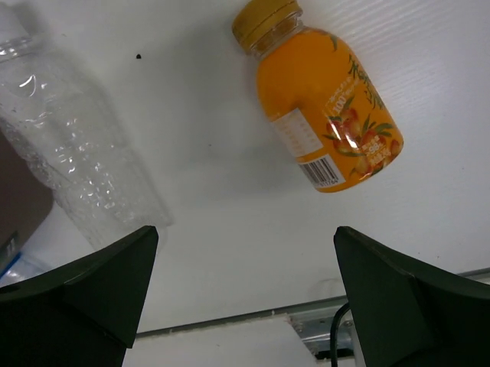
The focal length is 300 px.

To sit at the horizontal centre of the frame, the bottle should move right.
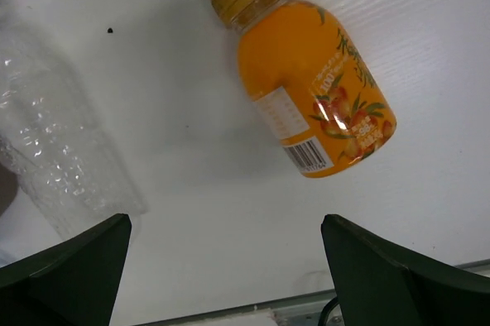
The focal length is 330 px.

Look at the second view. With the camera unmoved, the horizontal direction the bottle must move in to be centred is right.
